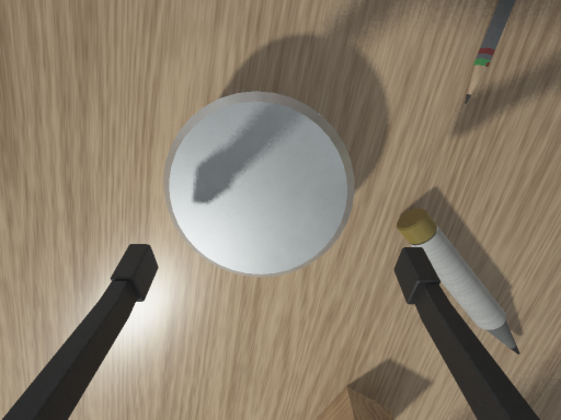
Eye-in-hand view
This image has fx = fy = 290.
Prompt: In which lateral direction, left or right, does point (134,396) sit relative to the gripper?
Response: left

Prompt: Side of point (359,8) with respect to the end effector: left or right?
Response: right

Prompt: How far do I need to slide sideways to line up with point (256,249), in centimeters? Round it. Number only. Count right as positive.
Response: -1

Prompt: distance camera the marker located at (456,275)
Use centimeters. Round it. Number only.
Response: 16

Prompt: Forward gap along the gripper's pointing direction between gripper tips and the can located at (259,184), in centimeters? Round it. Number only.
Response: 3

